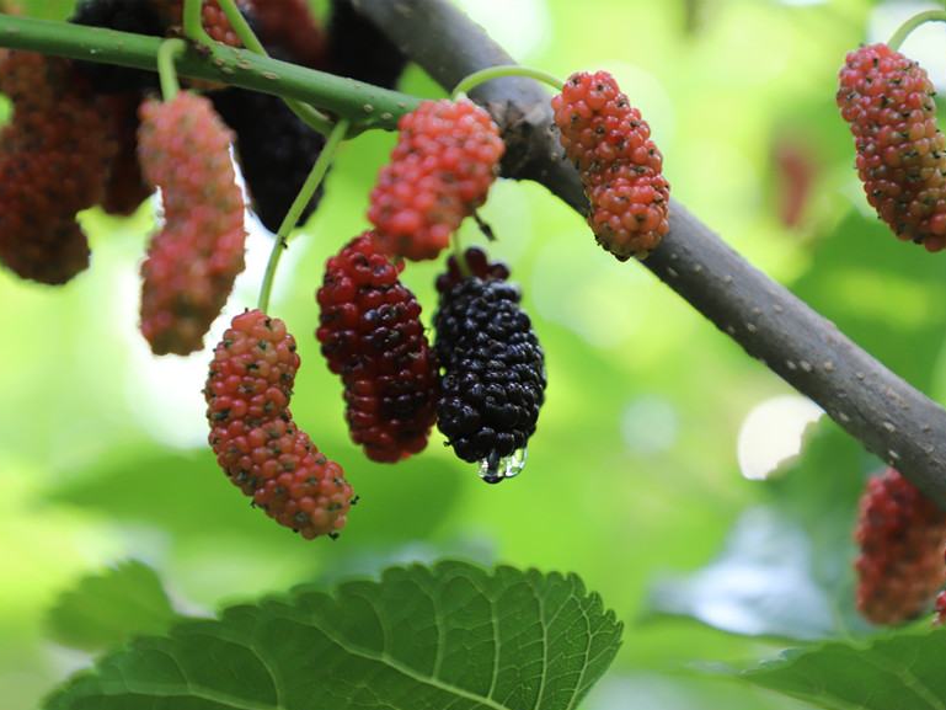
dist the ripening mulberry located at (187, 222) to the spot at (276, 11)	0.093 metres
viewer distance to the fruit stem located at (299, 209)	0.167 metres
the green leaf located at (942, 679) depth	0.178 metres
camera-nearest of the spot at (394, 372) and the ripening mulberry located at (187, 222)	the ripening mulberry located at (187, 222)
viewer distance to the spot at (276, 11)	0.225 metres
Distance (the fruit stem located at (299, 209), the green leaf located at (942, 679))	0.097 metres
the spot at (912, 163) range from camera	0.171 metres
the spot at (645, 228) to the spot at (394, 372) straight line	0.041 metres
